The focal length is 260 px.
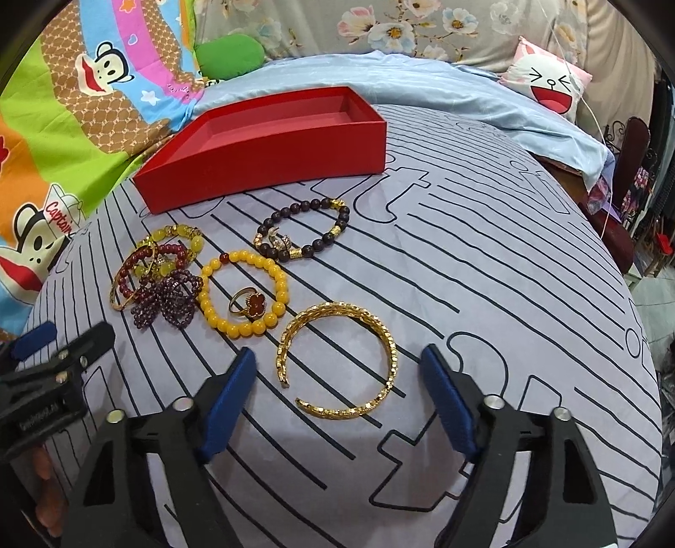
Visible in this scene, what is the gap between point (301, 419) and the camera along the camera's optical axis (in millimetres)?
106

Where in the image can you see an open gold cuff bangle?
(392,358)

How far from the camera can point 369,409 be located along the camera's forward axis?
0.104m

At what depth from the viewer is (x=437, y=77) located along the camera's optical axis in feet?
1.843

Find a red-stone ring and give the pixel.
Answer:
[250, 304]

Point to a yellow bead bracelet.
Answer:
(236,331)

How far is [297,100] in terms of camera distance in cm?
34.0

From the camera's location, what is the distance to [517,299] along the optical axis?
13.4cm

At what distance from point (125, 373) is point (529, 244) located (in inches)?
11.79

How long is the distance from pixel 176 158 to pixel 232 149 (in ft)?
0.461

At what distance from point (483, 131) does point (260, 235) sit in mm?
386

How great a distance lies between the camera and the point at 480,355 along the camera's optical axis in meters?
0.117

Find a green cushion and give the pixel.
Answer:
(229, 55)

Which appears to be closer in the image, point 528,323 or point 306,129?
point 528,323

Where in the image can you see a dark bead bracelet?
[311,207]

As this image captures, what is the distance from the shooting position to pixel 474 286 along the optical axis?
0.143 meters

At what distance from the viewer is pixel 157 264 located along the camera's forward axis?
16.3cm

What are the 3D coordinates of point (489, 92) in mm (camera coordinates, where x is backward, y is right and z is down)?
(-488, 417, -530)

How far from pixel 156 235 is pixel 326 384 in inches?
7.78

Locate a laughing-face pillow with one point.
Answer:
(544, 80)

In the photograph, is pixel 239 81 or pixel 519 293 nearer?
pixel 519 293

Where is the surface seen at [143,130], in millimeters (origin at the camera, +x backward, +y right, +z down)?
(-375, -427, -334)

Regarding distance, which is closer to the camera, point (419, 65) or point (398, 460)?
point (398, 460)
